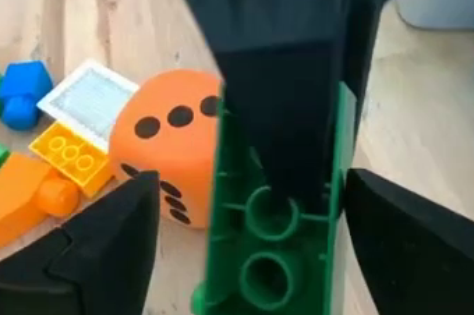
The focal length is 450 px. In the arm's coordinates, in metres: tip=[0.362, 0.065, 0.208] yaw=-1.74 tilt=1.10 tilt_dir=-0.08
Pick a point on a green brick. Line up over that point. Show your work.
Green brick: at (273, 226)
Spot straight below the gripper: (250, 185)
Offset right in the image ≈ 0.005 m
Offset up in the image ≈ -0.007 m
Image right, in the arm's axes = (cos(yaw), sin(yaw)) = (cos(-1.74), sin(-1.74)) = (-0.168, -0.986)
Image up, in the arm's axes = (-sin(yaw), cos(yaw)) = (0.986, -0.168)
Move = offset right × image right + offset up × image up = 0.005 × (-0.168, -0.986) + (-0.007) × (0.986, -0.168) = (-0.008, -0.004) m
New position = tip + move = (0.362, 0.065) + (-0.008, -0.004) = (0.354, 0.061) m
Distance to move = √((-0.008)² + (-0.004)²) = 0.009 m
Lined up to begin with (within 0.02 m)? 0.009 < 0.02, so yes
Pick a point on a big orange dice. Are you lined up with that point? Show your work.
Big orange dice: at (172, 140)
Spot straight below the gripper: (250, 185)
Offset right in the image ≈ -0.050 m
Offset up in the image ≈ 0.110 m
Image right, in the arm's axes = (cos(yaw), sin(yaw)) = (cos(-1.74), sin(-1.74)) = (-0.168, -0.986)
Image up, in the arm's axes = (-sin(yaw), cos(yaw)) = (0.986, -0.168)
Move = offset right × image right + offset up × image up = -0.050 × (-0.168, -0.986) + 0.110 × (0.986, -0.168) = (0.117, 0.031) m
New position = tip + move = (0.362, 0.065) + (0.117, 0.031) = (0.479, 0.096) m
Distance to move = √(0.117² + 0.031²) = 0.121 m
Lined up (within 0.02 m)? 0.121 ≥ 0.02, so no
